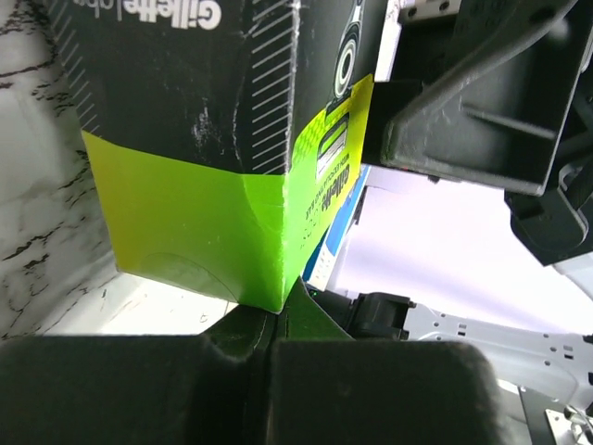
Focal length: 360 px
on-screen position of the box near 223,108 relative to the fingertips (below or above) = above
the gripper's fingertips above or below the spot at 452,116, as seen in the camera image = below
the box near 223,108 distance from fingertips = 89 mm
